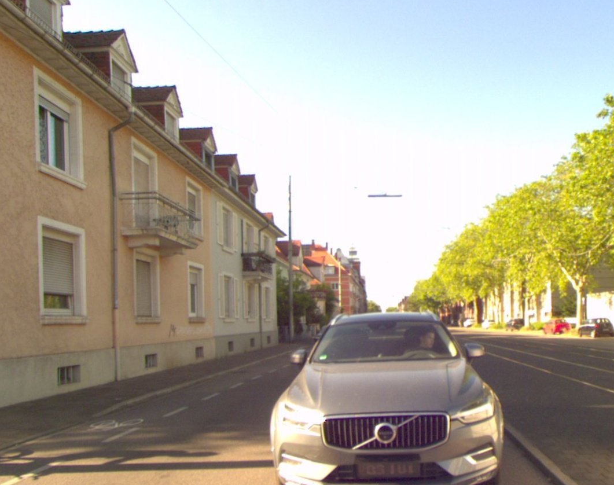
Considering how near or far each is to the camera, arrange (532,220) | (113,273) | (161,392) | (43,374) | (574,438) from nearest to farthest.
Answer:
(574,438), (43,374), (161,392), (113,273), (532,220)

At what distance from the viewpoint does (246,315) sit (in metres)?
27.5

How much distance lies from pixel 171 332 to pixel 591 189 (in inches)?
839

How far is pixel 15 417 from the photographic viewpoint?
10.1m

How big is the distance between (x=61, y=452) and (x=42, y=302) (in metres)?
5.23

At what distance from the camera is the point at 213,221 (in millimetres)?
23444

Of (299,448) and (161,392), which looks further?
(161,392)

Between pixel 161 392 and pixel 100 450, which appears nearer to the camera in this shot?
pixel 100 450

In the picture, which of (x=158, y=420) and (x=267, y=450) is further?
(x=158, y=420)

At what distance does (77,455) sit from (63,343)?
5701mm

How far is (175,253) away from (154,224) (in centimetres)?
108

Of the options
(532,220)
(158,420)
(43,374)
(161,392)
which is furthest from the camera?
(532,220)

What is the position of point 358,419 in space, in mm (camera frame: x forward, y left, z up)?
(3859, -401, -1347)

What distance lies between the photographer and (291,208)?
40.1m

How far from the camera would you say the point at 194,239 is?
18.3 m

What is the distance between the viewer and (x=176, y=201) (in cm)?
1959

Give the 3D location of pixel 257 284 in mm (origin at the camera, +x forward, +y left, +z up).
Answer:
(30054, 2543, -2450)

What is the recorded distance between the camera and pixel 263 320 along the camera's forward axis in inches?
1209

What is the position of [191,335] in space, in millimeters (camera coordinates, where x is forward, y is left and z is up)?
(20050, 4146, -3541)

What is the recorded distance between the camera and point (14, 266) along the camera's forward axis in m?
11.3

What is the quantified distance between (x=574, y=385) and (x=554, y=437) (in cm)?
544

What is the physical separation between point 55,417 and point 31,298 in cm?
275

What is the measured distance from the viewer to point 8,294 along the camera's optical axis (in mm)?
11097
